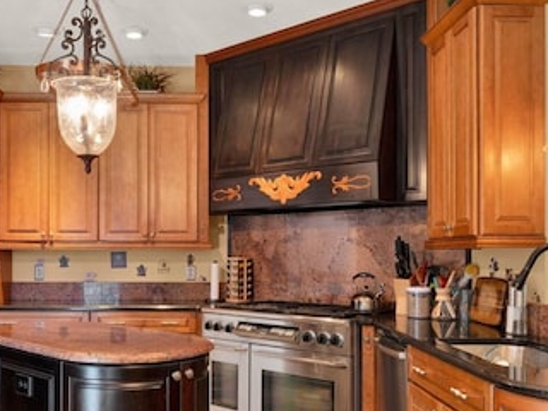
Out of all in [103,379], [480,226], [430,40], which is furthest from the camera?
[430,40]

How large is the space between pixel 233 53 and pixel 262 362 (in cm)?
237

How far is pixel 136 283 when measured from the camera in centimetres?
532

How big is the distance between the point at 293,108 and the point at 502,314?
2.07 metres

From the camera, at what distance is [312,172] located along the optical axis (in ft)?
14.4

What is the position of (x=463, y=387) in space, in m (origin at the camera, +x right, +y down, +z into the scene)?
(0.70, 0.68, 2.36)

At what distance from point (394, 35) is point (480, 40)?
1062mm

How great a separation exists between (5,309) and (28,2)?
2182 millimetres

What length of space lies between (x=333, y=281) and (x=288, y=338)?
83cm

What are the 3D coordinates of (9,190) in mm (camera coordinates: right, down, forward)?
(-2118, -115, 5013)

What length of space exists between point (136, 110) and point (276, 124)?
1207 millimetres

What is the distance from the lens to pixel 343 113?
4.32m

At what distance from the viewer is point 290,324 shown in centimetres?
406

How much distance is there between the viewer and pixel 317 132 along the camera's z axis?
444 cm

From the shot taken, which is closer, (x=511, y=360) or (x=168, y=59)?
(x=511, y=360)

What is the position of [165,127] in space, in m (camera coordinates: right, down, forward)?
(-0.87, -0.61, 5.12)

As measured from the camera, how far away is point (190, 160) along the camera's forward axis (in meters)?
5.12

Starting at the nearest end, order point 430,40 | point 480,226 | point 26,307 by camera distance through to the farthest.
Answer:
1. point 480,226
2. point 430,40
3. point 26,307

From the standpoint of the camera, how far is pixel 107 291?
5295 mm

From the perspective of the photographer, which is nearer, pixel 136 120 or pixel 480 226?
pixel 480 226

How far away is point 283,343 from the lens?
4062 millimetres

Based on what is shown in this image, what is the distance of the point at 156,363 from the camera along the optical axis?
250cm

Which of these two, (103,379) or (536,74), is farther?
(536,74)
